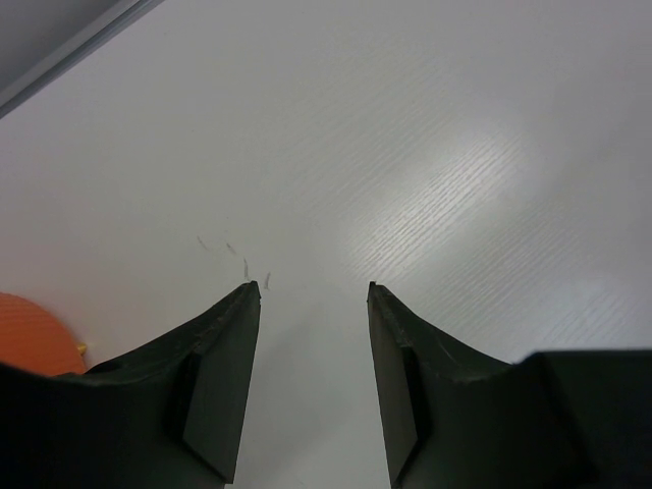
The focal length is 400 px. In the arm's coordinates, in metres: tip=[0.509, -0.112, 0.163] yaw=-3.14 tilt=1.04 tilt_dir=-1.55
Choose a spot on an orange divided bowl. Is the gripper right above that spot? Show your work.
Orange divided bowl: at (37, 343)
Where the gripper would land: (325, 303)
Error right in the picture ≈ -0.170 m
Error up in the picture ≈ -0.025 m
Picture right, in the arm's axes = (cos(yaw), sin(yaw)) = (cos(-3.14), sin(-3.14)) = (-1.000, -0.002)
Picture up, in the arm's axes = (-sin(yaw), cos(yaw)) = (0.002, -1.000)
Move = error right × picture right + error up × picture up = -0.170 × (-1.000, -0.002) + (-0.025) × (0.002, -1.000) = (0.170, 0.025) m
Target = tip + move = (0.509, -0.112) + (0.170, 0.025) = (0.679, -0.087) m
Distance to move = √(0.170² + 0.025²) = 0.172 m
Lined up (within 0.02 m)? 0.172 ≥ 0.02, so no
